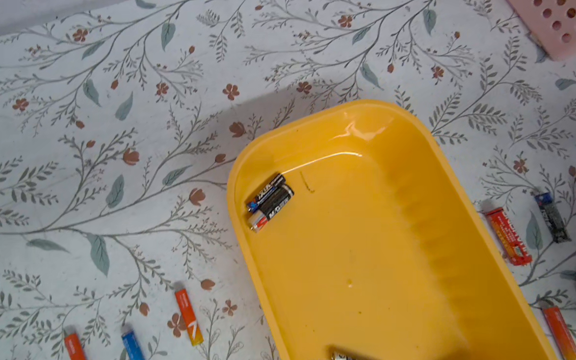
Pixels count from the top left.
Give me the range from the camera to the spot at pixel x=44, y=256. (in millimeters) approx. 255mm
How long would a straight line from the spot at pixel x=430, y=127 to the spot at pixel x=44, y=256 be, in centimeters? approx. 37cm
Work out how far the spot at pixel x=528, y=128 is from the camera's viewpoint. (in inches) approx. 14in
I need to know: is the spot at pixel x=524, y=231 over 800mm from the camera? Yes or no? no
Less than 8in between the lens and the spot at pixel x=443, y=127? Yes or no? no
